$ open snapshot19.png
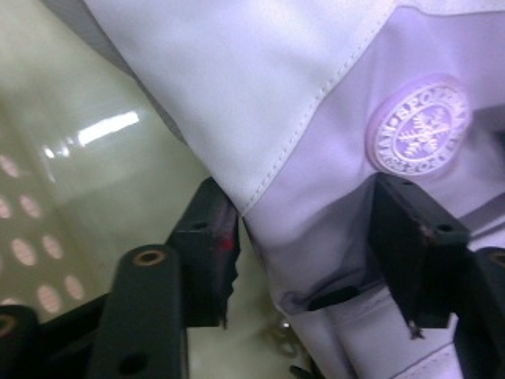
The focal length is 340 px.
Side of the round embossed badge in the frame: right.
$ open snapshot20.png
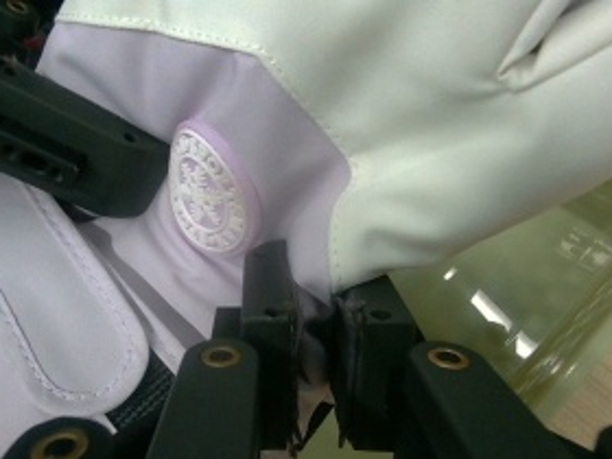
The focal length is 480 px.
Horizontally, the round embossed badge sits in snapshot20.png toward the left.
